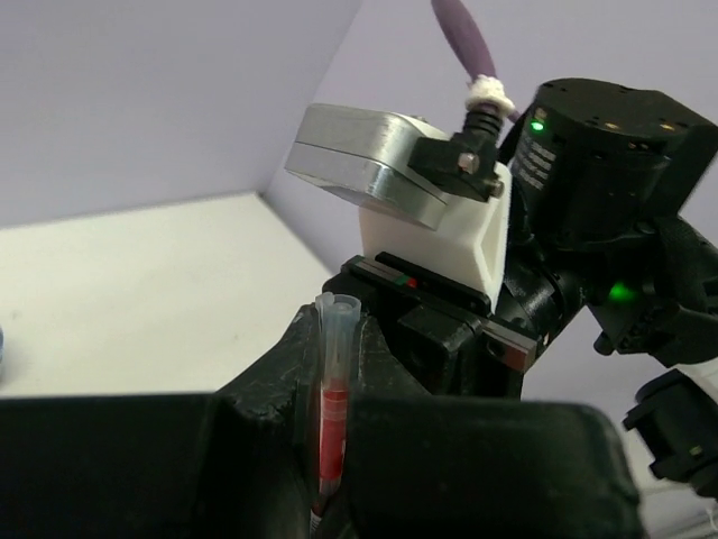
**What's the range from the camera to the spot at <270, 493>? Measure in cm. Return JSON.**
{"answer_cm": 5.8}

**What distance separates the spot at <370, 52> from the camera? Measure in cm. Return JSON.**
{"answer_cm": 80.4}

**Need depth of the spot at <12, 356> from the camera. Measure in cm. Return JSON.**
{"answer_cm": 48.1}

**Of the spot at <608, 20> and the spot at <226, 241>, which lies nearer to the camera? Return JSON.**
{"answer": "spot at <608, 20>"}

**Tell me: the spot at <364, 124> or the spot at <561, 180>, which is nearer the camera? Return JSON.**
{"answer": "spot at <364, 124>"}

